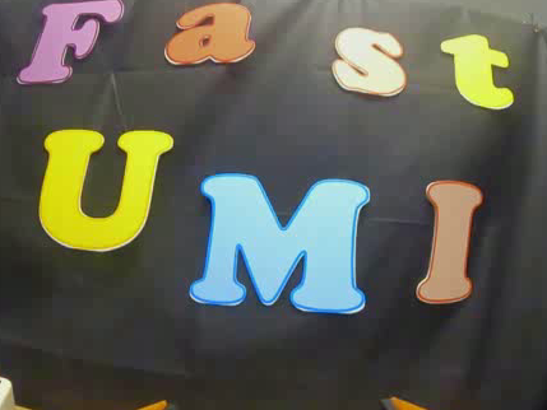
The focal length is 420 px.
Question: what's the real distance point column 270, row 285 to point column 440, row 222
Give it in inches. Round it. Don't use digits.
Answer: Fifteen inches

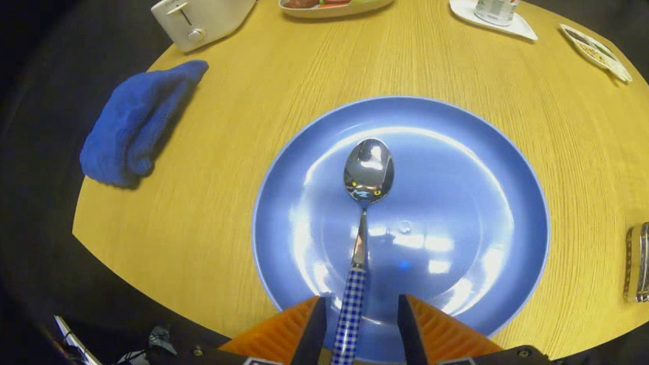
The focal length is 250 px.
Question: what's the real distance point column 442, row 255 to the plate at column 485, row 167
Give it in inches. Round it. Don't use digits.
Answer: Three inches

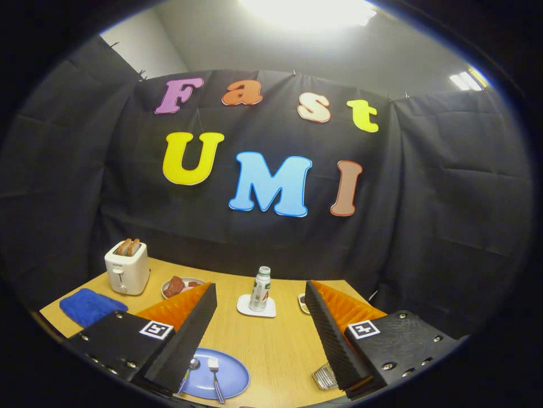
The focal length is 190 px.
Question: what's the real distance the white coaster at column 244, row 305 to point column 253, row 80
Give it in inches. Round it. Don't use digits.
Answer: Forty-five inches

